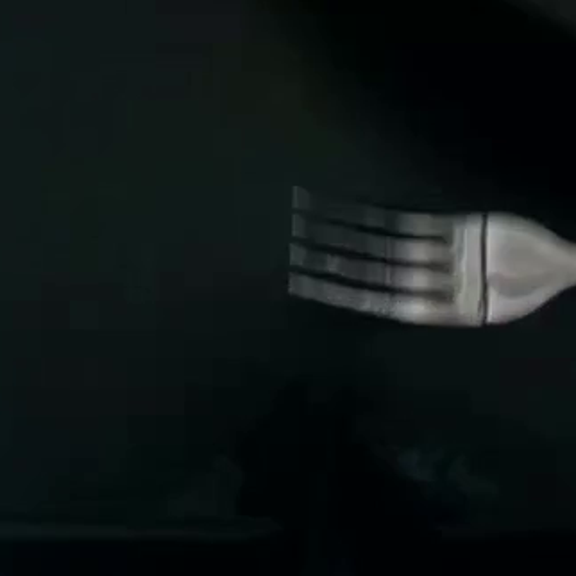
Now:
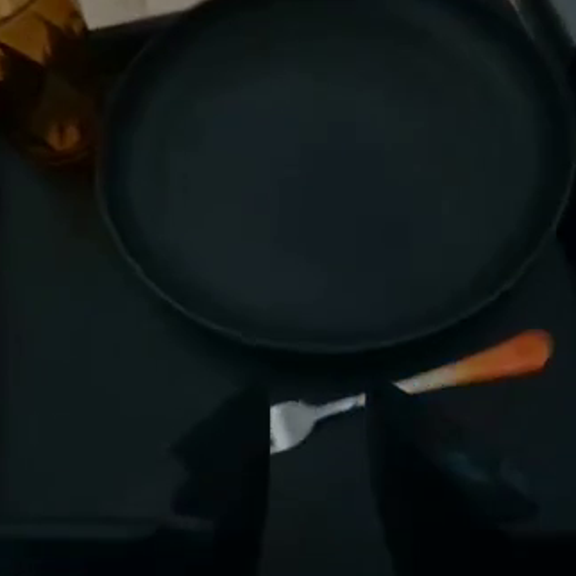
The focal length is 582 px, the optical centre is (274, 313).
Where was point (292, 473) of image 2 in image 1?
[483, 350]
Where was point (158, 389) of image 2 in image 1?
[227, 65]
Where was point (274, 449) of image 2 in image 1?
[460, 286]
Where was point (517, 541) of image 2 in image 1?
on the gripper
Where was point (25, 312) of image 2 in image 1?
out of view
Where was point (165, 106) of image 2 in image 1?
out of view
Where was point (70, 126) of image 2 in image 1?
out of view
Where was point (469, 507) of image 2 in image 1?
on the gripper
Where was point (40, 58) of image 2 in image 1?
out of view
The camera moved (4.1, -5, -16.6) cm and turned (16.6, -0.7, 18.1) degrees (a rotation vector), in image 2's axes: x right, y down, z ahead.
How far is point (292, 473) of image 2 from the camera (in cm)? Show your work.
Same point in image 1: (483, 350)
Lens distortion: small
With the camera's turn undone = (483, 350) rotated by (-16.6, 0.7, -18.1) degrees = (529, 451)
Parallax in x = 529 - 292 = 237 px
Pixels from centre = 529 - 274 = 255 px
Depth = (focal length * move right - pixels from centre * move ahead) / parallax = (582 * 4.1 - 255 * (-16.6)) / 237 = (2386.2 - (-4233)) / 237 = 6619.2 / 237 = 27.9 cm
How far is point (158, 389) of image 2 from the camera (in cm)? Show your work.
Same point in image 1: (227, 65)
Lens distortion: small
With the camera's turn undone = (227, 65) rotated by (-16.6, 0.7, -18.1) degrees = (193, 268)
Parallax in y = 268 - 389 = -121 px
Pixels from centre = 268 - 313 = -45 px
Depth = (focal length * move down - pixels from centre * move ahead) / parallax = (582 * (-5) - (-45) * (-16.6)) / (-121) = (-2910 - 747) / (-121) = -3657 / (-121) = 30.2 cm
